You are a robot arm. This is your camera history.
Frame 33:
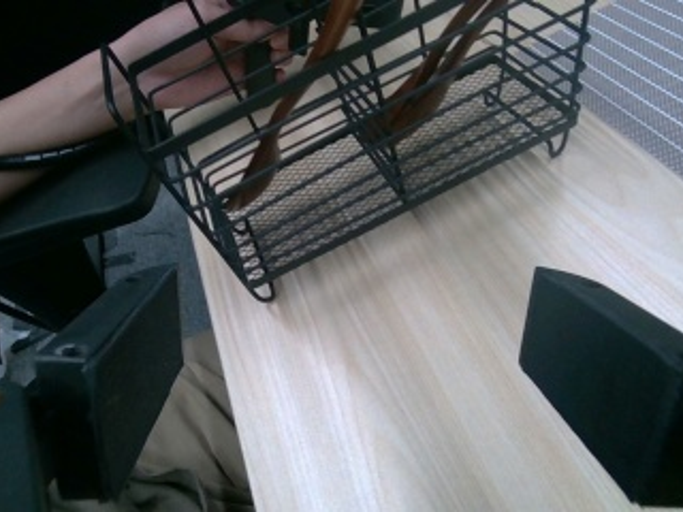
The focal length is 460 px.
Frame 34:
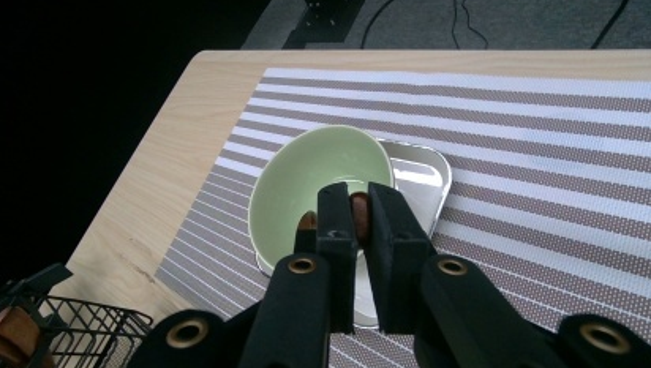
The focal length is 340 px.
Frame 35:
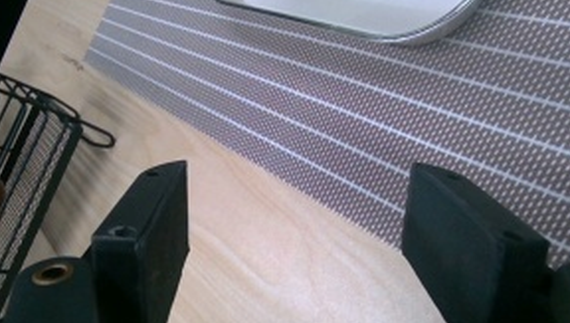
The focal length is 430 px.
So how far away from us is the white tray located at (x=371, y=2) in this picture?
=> 182 millimeters.
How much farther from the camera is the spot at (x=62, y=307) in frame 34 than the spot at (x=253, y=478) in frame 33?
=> 240 millimeters.
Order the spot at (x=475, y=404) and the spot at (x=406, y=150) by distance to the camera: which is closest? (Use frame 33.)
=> The spot at (x=475, y=404).
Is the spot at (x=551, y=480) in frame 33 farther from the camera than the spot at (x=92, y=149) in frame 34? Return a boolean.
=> False
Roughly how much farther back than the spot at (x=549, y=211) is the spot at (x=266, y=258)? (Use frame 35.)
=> 55 millimeters.
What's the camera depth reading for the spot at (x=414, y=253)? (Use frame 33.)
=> 274 millimeters.
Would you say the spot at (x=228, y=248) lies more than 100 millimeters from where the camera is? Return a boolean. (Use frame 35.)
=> True
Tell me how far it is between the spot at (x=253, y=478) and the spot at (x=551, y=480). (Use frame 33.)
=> 135 millimeters.
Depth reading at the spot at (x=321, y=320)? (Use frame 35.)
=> 163 millimeters.
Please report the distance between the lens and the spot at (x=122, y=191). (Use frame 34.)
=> 515 millimeters.
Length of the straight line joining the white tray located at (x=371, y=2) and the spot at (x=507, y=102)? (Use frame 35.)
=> 71 millimeters.
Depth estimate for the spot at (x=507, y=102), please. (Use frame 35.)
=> 144 millimeters.
